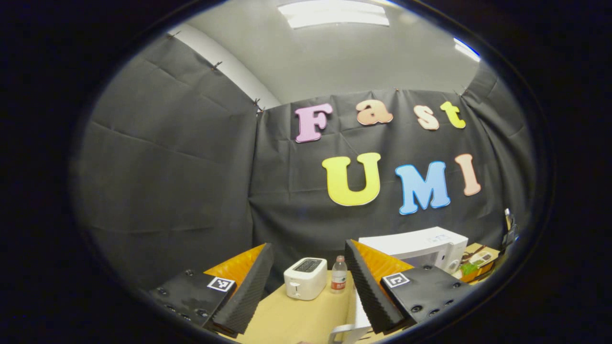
Say the depth of the spot at pixel (x=402, y=243).

Approximately 462 mm

Find the difference in distance from the camera, the spot at pixel (x=322, y=276) versus the spot at pixel (x=257, y=261).

Approximately 427 mm

Can the camera see the bottle right now? True or false?

True

Point to a toaster.

(x=305, y=278)

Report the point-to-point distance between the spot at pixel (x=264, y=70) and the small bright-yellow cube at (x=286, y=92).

No small bright-yellow cube visible

